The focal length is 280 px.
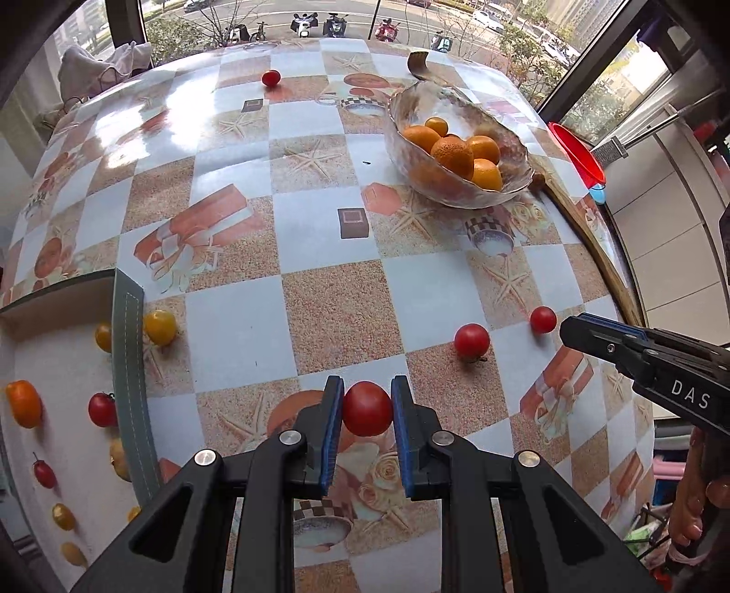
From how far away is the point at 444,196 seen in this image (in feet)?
0.588

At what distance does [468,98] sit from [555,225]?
18.9 centimetres

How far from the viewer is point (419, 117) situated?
21.3cm

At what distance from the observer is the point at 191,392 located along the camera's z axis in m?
0.139

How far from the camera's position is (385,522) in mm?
139

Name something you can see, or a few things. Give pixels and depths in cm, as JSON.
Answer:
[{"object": "checked bench", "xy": [237, 329], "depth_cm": 15.5}, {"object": "round red tomato", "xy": [367, 408], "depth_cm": 10.7}, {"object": "grey-edged white tray", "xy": [128, 347], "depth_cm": 12.0}, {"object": "small yellow tomato", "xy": [160, 326], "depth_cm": 12.9}]

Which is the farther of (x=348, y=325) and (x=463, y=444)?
(x=348, y=325)

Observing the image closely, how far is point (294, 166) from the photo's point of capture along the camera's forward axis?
0.629ft

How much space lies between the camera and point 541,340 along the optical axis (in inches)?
7.62

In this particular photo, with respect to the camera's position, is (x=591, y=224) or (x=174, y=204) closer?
(x=174, y=204)

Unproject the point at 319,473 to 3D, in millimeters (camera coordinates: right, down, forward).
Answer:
(-13, 43, 65)

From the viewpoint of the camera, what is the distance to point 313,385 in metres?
0.155

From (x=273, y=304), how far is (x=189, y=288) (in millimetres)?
59

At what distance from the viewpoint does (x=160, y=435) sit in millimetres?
127

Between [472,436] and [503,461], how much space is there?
4.21 inches

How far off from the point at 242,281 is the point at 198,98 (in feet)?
0.788

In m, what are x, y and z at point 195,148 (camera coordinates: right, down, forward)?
(-0.150, -0.142, 0.180)
